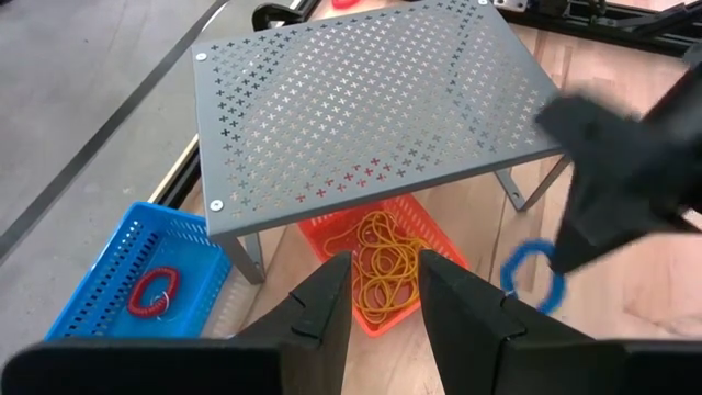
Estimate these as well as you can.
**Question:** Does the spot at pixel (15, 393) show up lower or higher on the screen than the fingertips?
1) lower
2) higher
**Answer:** 1) lower

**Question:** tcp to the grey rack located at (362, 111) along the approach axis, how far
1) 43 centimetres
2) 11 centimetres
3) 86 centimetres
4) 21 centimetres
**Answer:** 4) 21 centimetres

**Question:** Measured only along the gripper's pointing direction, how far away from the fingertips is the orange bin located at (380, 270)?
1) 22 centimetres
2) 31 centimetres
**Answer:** 1) 22 centimetres

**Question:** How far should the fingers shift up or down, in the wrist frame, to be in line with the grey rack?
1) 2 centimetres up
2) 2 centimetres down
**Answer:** 1) 2 centimetres up

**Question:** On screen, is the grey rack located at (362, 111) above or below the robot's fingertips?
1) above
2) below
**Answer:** 1) above

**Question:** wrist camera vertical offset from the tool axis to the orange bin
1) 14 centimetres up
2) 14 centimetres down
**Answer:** 2) 14 centimetres down

